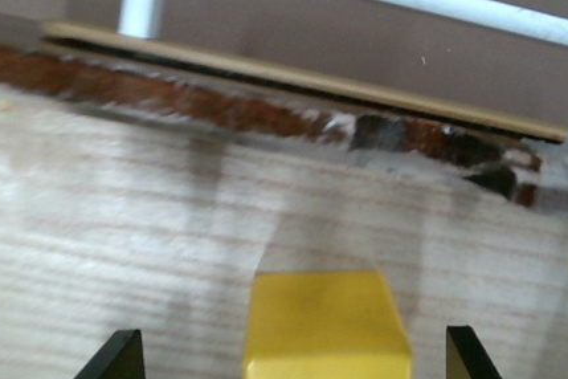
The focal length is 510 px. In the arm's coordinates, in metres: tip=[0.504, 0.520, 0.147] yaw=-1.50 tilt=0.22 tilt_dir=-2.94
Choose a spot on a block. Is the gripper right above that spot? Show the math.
Block: at (327, 367)
Going straight down, the gripper lands at: (296, 337)
Offset right in the picture ≈ 0.009 m
Offset up in the picture ≈ 0.008 m (measured in the arm's xy plane; from this camera angle, the point appears below the landing spot)
Picture right, in the arm's axes = (cos(yaw), sin(yaw)) = (cos(-1.50), sin(-1.50)) = (0.071, -0.997)
Picture up, in the arm's axes = (-sin(yaw), cos(yaw)) = (0.997, 0.071)
Move = offset right × picture right + offset up × picture up = 0.009 × (0.071, -0.997) + 0.008 × (0.997, 0.071) = (0.009, -0.008) m
Target = tip + move = (0.504, 0.520) + (0.009, -0.008) = (0.513, 0.512) m
Length of the move = √(0.009² + (-0.008)²) = 0.012 m
Lined up (within 0.02 m)? 0.012 < 0.02, so yes
